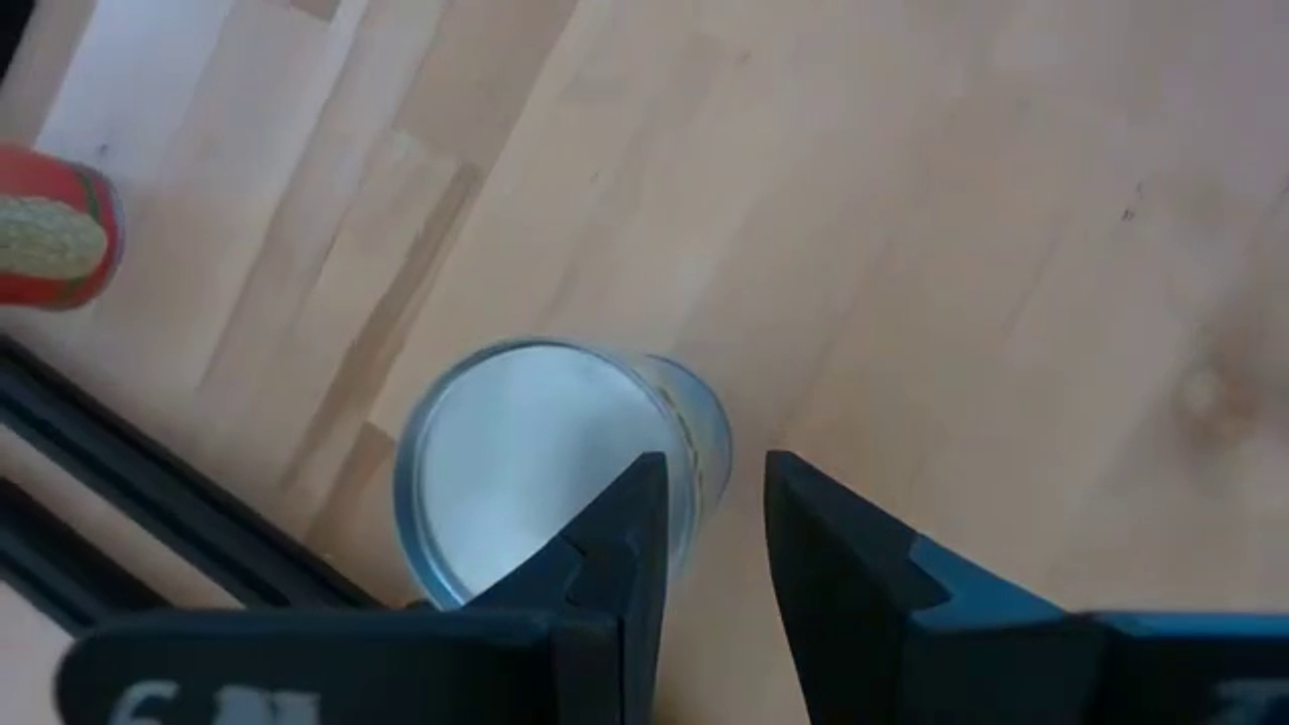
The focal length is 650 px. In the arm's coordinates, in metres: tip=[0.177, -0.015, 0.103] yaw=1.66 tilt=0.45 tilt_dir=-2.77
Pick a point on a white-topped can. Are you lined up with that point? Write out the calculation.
White-topped can: at (534, 421)
Going straight down, the gripper lands at: (725, 456)
Error right in the picture: about -0.037 m
Error up in the picture: about 0.011 m
Picture right, in the arm's axes = (cos(yaw), sin(yaw)) = (cos(1.66), sin(1.66)) = (-0.089, 0.996)
Picture up, in the arm's axes = (-sin(yaw), cos(yaw)) = (-0.996, -0.089)
Move = error right * picture right + error up * picture up = -0.037 * (-0.089, 0.996) + 0.011 * (-0.996, -0.089) = (-0.008, -0.038) m
Goal = tip + move = (0.177, -0.015) + (-0.008, -0.038) = (0.169, -0.053) m
Length of the move = sqrt((-0.008)^2 + (-0.038)^2) = 0.039 m
Lined up (within 0.02 m)? 0.039 >= 0.02, so no
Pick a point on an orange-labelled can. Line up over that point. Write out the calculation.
Orange-labelled can: at (61, 210)
Going straight down, the gripper lands at: (725, 456)
Error right in the picture: about -0.261 m
Error up in the picture: about 0.096 m
Picture right, in the arm's axes = (cos(yaw), sin(yaw)) = (cos(1.66), sin(1.66)) = (-0.089, 0.996)
Picture up, in the arm's axes = (-sin(yaw), cos(yaw)) = (-0.996, -0.089)
Move = error right * picture right + error up * picture up = -0.261 * (-0.089, 0.996) + 0.096 * (-0.996, -0.089) = (-0.072, -0.269) m
Goal = tip + move = (0.177, -0.015) + (-0.072, -0.269) = (0.105, -0.284) m
Length of the move = sqrt((-0.072)^2 + (-0.269)^2) = 0.278 m
Already lined up (within 0.02 m)? 0.278 >= 0.02, so no
